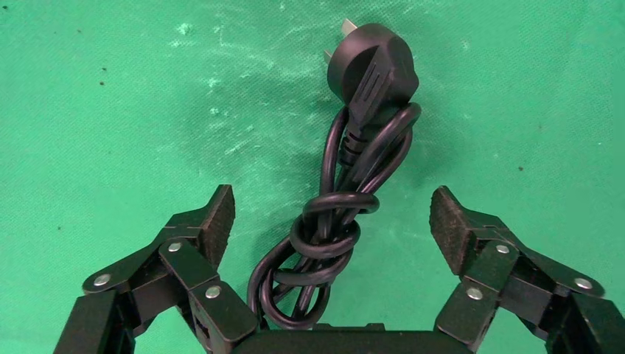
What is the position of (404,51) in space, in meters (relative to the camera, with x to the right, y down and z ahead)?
(0.033, -0.046, 0.114)

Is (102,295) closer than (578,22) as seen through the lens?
Yes

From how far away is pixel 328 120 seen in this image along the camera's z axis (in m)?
0.15

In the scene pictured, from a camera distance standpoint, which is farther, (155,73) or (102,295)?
(155,73)

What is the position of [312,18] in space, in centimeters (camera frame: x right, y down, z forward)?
(0.0, -7.1, 14.0)

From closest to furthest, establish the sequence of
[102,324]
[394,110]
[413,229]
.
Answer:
[102,324], [394,110], [413,229]

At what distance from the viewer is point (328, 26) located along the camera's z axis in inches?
5.55

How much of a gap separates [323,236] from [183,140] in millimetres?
84

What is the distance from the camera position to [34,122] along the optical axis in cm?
15.6

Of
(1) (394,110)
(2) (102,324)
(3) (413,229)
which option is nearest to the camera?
(2) (102,324)

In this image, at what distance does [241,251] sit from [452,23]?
0.15 metres

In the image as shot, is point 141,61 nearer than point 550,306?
No

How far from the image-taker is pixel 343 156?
0.14 metres

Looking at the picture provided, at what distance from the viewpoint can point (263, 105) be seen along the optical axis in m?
0.15

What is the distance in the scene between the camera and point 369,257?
0.587ft

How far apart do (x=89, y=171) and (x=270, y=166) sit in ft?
0.31

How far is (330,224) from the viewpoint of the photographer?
0.14 m

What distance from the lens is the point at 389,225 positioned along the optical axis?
0.17 meters

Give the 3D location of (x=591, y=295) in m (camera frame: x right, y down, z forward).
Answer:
(0.078, 0.032, 0.089)

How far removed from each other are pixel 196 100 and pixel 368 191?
0.09 meters

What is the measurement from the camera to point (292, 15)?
140 mm

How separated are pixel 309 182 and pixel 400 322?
0.10 m
